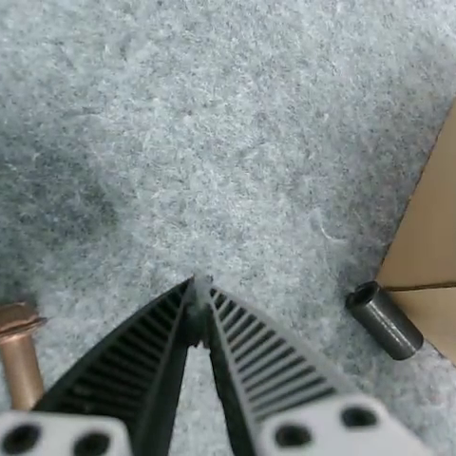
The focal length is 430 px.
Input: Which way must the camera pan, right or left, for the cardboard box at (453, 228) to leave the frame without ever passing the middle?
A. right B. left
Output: B
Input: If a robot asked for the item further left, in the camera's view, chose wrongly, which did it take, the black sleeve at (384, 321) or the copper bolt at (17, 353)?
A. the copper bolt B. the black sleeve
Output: B
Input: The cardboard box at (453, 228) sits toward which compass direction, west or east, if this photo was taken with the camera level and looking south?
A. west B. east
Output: A
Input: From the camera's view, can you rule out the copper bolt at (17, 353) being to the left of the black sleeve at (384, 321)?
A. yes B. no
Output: B
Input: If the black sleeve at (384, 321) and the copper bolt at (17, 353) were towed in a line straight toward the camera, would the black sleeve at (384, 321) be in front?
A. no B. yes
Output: A
